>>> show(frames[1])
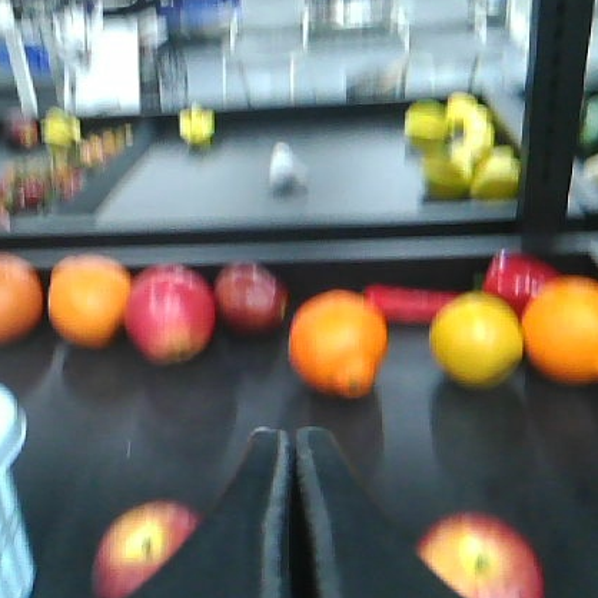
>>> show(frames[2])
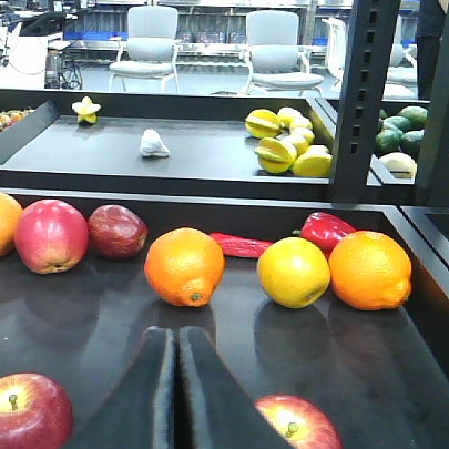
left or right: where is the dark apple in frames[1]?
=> Right
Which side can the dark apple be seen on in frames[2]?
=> Left
